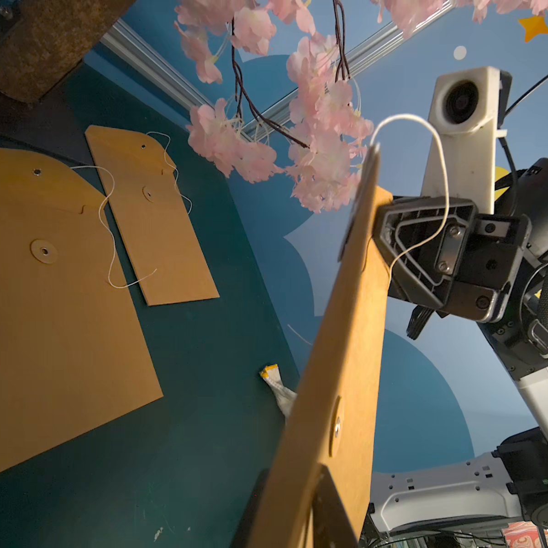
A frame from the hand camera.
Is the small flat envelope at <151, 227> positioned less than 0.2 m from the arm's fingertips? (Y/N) N
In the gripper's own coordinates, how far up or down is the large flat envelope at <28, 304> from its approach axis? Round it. The gripper should go 0.04 m down.
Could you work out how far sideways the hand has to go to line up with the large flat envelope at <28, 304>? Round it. Close to 0.23 m left.
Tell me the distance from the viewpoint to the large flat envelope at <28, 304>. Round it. About 0.27 m.
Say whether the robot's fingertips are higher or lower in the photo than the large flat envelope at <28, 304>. In the photo, the robot's fingertips appear lower than the large flat envelope at <28, 304>.
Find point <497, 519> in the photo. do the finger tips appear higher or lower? In the photo, the finger tips appear higher than point <497, 519>.
